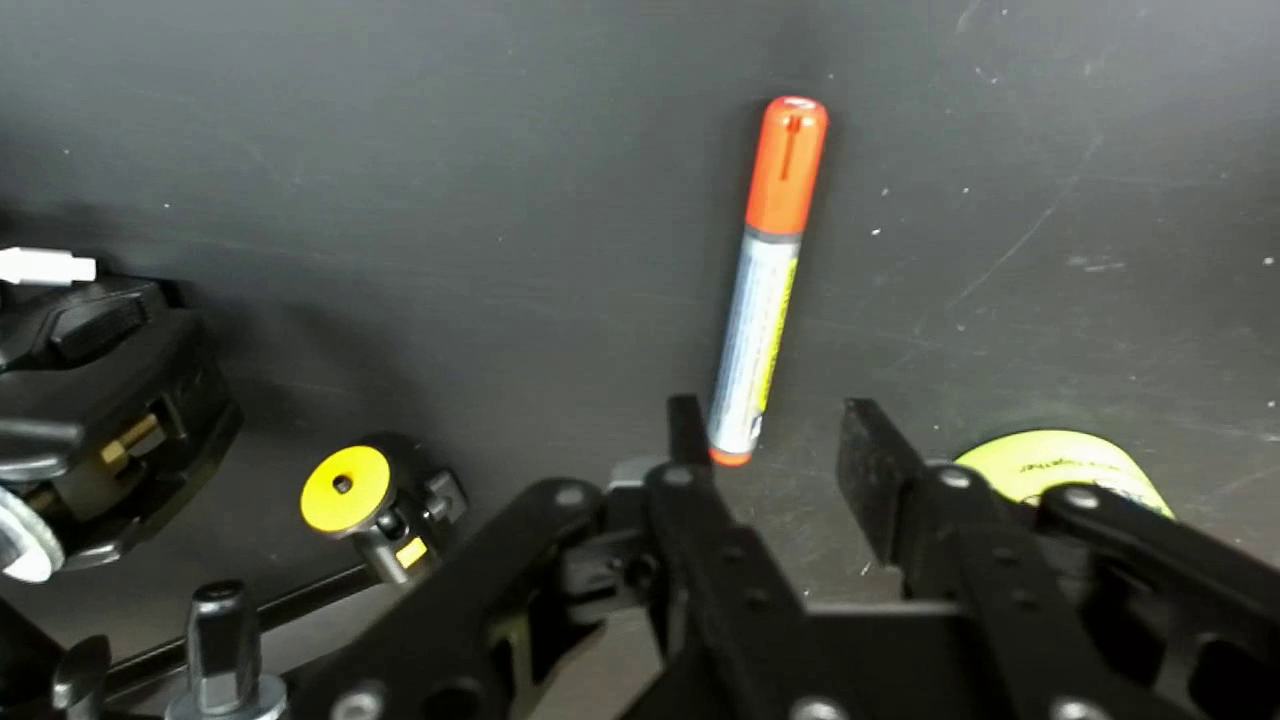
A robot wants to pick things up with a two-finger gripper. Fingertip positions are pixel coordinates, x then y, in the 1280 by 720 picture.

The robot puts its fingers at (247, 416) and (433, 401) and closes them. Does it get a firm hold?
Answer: No

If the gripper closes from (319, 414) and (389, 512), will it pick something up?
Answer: Yes

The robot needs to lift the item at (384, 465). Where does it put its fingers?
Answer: [[282, 474], [457, 460]]

